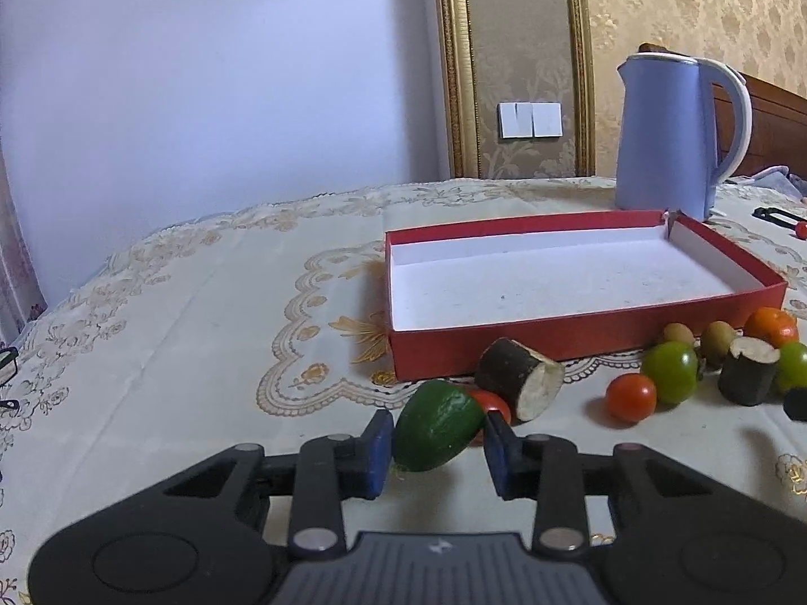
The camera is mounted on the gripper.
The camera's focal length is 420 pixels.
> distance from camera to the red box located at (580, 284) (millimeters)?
About 345 millimeters
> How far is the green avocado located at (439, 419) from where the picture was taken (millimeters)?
About 149 millimeters
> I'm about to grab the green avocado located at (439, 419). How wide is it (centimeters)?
About 2.7 centimeters
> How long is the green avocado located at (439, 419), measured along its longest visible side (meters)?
About 0.039 meters
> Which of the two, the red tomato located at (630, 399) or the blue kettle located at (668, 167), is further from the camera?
The blue kettle
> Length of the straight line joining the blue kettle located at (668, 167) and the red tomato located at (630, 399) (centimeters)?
About 42.1 centimeters
